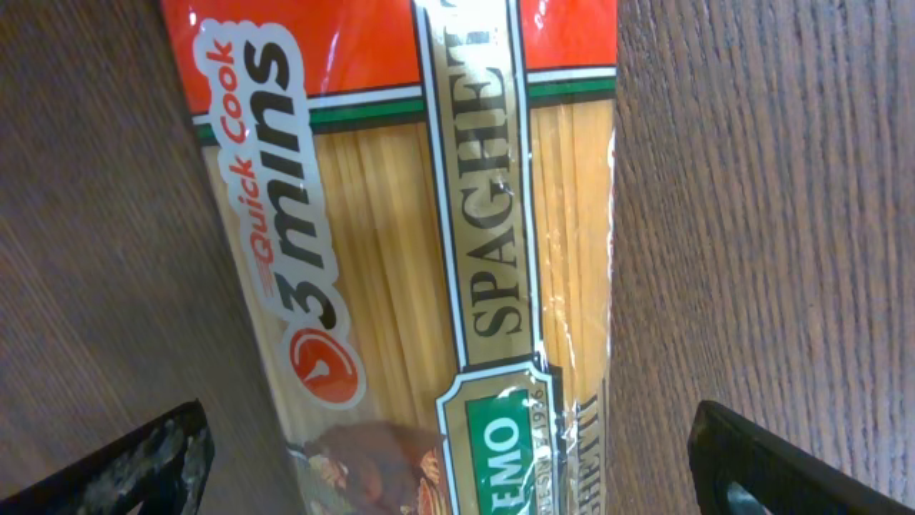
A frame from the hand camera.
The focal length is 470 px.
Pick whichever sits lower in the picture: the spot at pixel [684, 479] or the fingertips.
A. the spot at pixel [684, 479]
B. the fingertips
A.
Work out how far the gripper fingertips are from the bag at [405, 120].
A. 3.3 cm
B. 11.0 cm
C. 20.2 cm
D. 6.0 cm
D.
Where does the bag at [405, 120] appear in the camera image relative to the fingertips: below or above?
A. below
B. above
B.
